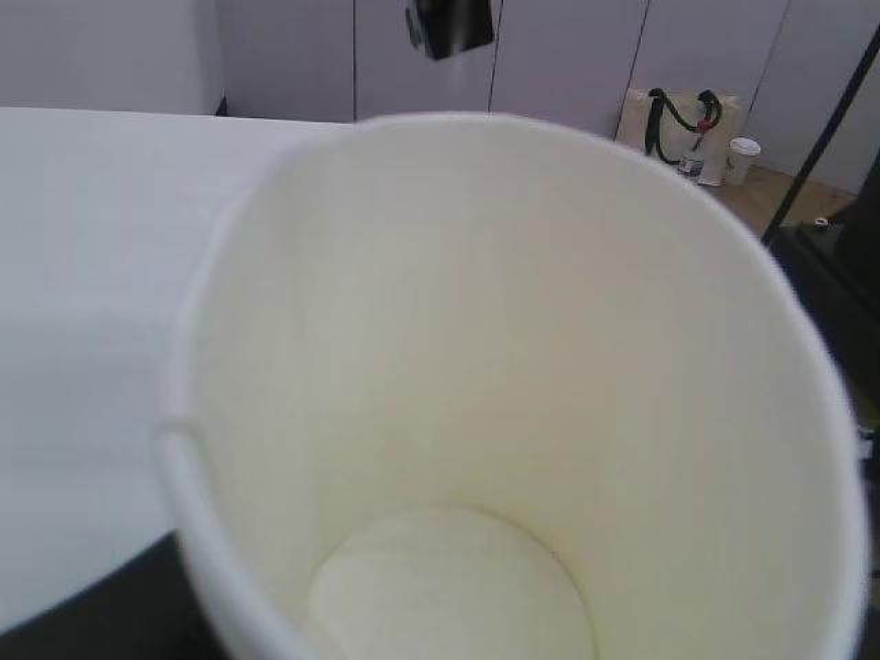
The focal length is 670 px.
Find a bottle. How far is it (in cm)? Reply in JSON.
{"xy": [692, 164], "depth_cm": 248.0}
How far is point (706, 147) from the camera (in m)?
2.463
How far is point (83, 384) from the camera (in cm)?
25.9
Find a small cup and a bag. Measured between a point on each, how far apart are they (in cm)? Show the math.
Small cup: pixel (744, 150), depth ≈ 238.0 cm
Bag: pixel (657, 120), depth ≈ 241.4 cm
Difference across the image ≈ 31.2 cm
Depth difference = 241.4 - 238.0 = 3.4 cm
Distance = sqrt(difference across the image^2 + depth difference^2) = sqrt(31.2^2 + 3.4^2) = 31.4 cm
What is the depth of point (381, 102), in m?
2.221
